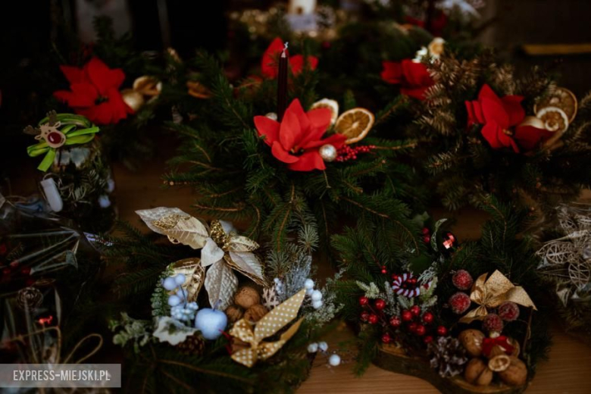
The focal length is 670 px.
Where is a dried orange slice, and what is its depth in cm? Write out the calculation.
Location: (354, 124)
Opposite edges: (339, 133), (373, 114)
Size in the image = sqrt((373 - 339)^2 + (133 - 114)^2) = 39 px
Physical size ≈ 7.3 cm
Depth = focal length * physical size / size in the image = 670 * 7.3 / 39 = 125.4 cm
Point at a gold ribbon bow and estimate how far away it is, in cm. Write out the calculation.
Location: (267, 331)
Opposite edges: (234, 360), (304, 295)
Size in the image = sqrt((304 - 234)^2 + (360 - 295)^2) = 96 px
Physical size ≈ 13.6 cm
Depth = focal length * physical size / size in the image = 670 * 13.6 / 96 = 94.9 cm
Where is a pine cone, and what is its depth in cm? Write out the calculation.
Location: (447, 356)
Opposite edges: (437, 338), (458, 373)
Size in the image = sqrt((458 - 437)^2 + (373 - 338)^2) = 41 px
Physical size ≈ 6.0 cm
Depth = focal length * physical size / size in the image = 670 * 6.0 / 41 = 98.0 cm
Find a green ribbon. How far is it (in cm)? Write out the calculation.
Location: (68, 132)
Opposite edges: (32, 157), (89, 120)
Size in the image = sqrt((89 - 32)^2 + (157 - 120)^2) = 68 px
Physical size ≈ 11.4 cm
Depth = focal length * physical size / size in the image = 670 * 11.4 / 68 = 112.3 cm
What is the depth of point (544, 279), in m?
1.059
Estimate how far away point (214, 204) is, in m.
1.147
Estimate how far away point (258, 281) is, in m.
1.060
